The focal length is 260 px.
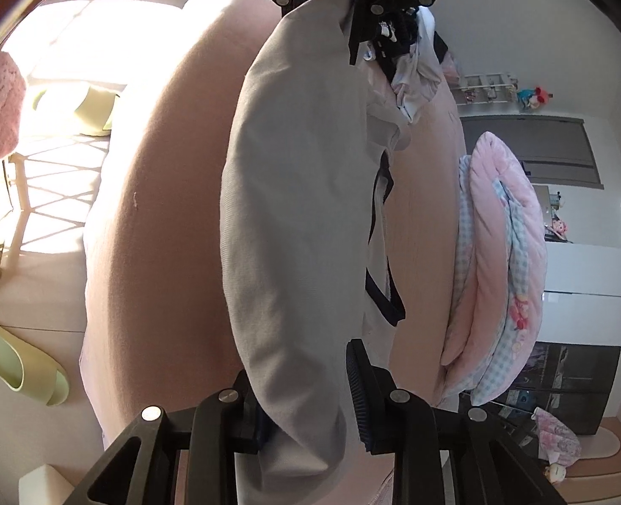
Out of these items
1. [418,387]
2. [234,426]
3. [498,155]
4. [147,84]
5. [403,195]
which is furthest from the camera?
[498,155]

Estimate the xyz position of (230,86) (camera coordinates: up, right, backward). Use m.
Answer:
(0.104, -0.049, -0.133)

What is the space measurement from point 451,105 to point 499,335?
100.7 cm

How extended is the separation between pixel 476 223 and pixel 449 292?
264 millimetres

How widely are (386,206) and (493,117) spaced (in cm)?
315.7

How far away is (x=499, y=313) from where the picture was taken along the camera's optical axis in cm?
62.4

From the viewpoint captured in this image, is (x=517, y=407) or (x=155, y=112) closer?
(x=155, y=112)

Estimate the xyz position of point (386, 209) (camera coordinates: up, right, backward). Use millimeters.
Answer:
(56, 96, -322)

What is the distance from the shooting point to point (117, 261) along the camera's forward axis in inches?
3.85

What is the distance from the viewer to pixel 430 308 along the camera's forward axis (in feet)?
1.728

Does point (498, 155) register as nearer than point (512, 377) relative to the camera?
No

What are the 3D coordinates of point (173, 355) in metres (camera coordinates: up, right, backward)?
(-0.050, -0.070, -0.111)

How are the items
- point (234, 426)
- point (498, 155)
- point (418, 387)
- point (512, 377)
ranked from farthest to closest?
point (498, 155) > point (512, 377) > point (418, 387) > point (234, 426)

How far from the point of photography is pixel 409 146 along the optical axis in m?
0.413

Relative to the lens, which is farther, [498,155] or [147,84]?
[498,155]

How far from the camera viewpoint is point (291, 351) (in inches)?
3.19

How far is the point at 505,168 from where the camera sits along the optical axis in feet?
2.338

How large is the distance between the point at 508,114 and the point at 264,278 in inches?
134.62

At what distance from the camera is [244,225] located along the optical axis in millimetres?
86

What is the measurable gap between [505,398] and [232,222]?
2.358 metres

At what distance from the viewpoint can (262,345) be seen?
0.081 m

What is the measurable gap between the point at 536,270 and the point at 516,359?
11.86 inches

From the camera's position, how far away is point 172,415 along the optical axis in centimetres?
6.6
